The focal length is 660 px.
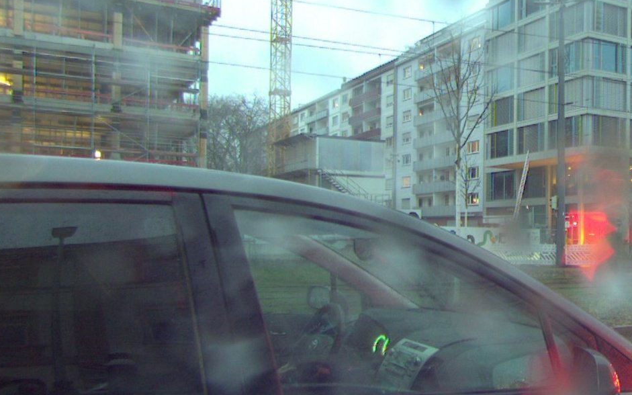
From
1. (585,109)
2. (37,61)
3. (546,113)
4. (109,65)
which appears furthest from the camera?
(546,113)

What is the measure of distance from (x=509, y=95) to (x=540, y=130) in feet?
20.9

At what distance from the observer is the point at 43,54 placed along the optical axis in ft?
146

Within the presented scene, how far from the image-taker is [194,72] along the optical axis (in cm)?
4533

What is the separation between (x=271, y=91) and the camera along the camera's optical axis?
221 feet

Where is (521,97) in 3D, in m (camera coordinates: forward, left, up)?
(60.68, -19.40, 9.13)

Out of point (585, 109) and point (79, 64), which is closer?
point (79, 64)

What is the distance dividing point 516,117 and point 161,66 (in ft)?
106

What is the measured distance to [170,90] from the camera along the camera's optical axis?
53588mm

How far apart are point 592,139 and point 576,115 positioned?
2.37 metres

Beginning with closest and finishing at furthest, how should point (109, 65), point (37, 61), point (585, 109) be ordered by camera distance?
point (109, 65) < point (37, 61) < point (585, 109)

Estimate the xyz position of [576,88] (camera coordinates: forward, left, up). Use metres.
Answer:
(53.78, -22.06, 8.91)

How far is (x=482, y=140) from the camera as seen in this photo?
7273cm

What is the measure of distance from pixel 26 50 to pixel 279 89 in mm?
28002

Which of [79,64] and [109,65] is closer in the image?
[109,65]

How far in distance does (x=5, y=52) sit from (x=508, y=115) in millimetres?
41475

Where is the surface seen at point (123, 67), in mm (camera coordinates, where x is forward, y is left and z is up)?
(48024, 12873, 8512)

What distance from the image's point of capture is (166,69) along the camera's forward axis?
4732cm

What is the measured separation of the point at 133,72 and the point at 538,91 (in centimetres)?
3412

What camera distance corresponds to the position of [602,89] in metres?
53.8

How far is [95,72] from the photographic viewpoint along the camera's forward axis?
42.0 metres

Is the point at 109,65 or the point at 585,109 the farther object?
the point at 585,109

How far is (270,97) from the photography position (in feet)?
224
